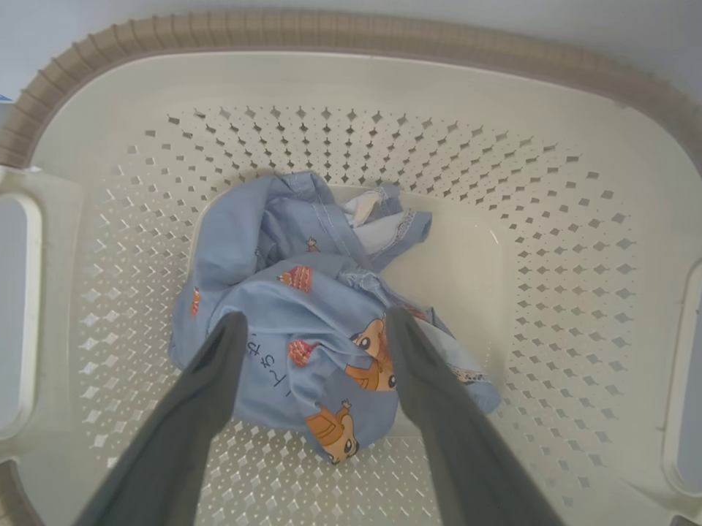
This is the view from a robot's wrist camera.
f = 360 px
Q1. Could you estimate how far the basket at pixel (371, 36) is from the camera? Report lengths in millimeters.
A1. From the viewpoint of this photo, the basket at pixel (371, 36) is 128 mm away.

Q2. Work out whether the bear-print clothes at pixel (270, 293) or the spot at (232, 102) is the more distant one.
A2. Ranking the bear-print clothes at pixel (270, 293) and the spot at (232, 102) by depth, the farther comes out as the bear-print clothes at pixel (270, 293).

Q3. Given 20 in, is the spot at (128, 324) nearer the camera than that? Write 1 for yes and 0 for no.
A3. 1

